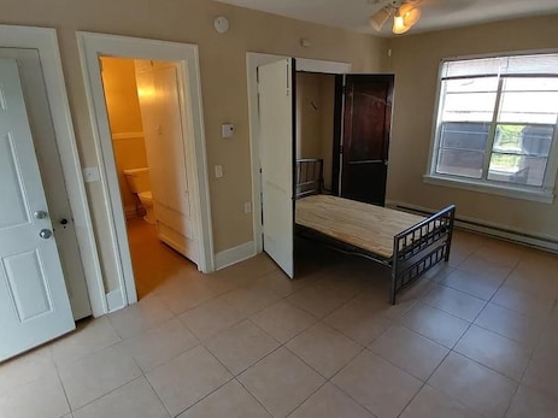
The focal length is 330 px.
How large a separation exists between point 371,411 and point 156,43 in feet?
9.66

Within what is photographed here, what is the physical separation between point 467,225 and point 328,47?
9.65 ft

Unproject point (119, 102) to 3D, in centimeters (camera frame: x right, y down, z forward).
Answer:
(-241, -160, 491)

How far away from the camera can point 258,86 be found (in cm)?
331

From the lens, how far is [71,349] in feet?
7.68

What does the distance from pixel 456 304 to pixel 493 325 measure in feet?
1.04

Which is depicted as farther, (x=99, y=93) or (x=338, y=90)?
(x=338, y=90)

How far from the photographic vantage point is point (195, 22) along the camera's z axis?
9.13 feet

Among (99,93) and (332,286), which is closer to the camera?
(99,93)

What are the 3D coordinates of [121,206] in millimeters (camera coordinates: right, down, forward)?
(-1295, -19, 2655)

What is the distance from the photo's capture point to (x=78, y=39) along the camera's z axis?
222 cm

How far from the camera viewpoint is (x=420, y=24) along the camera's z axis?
4092mm

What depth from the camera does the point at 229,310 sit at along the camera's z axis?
2803 millimetres

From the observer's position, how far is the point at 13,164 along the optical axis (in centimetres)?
204

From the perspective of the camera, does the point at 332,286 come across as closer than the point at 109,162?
No

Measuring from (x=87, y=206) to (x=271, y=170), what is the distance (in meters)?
1.70

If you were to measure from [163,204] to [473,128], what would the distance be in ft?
13.3

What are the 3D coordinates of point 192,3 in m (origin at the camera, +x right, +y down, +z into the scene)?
(-0.73, -1.72, 2.73)

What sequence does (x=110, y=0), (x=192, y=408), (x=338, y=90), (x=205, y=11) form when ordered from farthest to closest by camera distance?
(x=338, y=90), (x=205, y=11), (x=110, y=0), (x=192, y=408)

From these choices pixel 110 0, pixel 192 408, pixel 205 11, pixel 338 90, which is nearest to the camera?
pixel 192 408

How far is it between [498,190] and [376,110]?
5.94 ft

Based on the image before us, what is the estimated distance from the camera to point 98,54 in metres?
2.33

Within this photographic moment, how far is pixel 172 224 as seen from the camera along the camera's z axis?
12.4 ft
